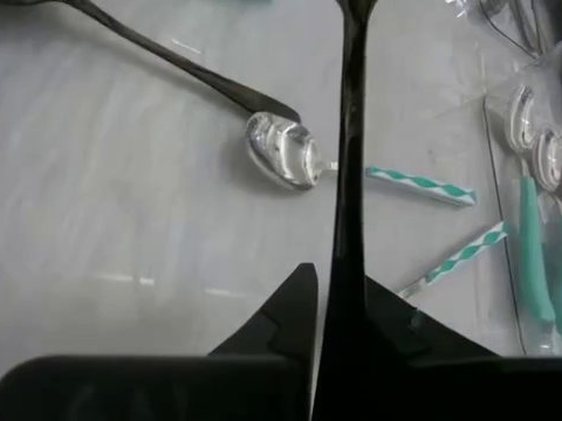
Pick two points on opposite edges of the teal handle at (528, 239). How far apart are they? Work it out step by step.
Physical size ≈ 10.1 cm
Endpoints: (521, 188), (541, 321)
Size in pixels = √((541 − 521)² + (321 − 188)²) = 134 px
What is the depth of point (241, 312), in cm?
16.2
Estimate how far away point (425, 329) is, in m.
0.07
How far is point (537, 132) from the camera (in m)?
0.32
